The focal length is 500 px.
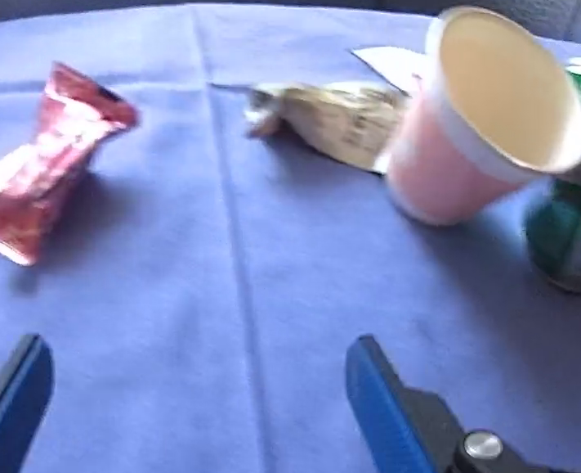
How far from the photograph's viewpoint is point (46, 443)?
0.135m

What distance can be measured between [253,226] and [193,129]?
6.9cm

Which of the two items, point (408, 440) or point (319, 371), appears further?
point (319, 371)

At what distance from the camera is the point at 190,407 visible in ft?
0.511

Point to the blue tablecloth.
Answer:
(190, 295)

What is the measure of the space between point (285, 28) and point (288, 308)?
23.0 centimetres

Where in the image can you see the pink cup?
[484, 132]

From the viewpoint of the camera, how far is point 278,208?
8.80 inches

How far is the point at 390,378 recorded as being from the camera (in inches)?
3.99

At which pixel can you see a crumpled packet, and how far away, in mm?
(329, 111), 246 mm

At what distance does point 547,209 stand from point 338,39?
199 millimetres

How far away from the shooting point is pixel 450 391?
0.180 m

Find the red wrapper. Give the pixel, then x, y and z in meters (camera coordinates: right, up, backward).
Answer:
(43,168), at (-0.097, 0.027, -0.181)

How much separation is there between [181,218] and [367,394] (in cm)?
12.6

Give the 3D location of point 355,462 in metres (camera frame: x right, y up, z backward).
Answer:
(0.024, -0.075, -0.156)

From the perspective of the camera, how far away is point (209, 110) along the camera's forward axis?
0.856 ft

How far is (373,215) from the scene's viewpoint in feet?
0.766

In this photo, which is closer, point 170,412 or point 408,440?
point 408,440

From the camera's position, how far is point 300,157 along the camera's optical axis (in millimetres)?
250

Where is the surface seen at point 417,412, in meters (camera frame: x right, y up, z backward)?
(0.025, -0.033, -0.091)

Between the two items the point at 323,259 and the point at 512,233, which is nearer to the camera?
the point at 323,259
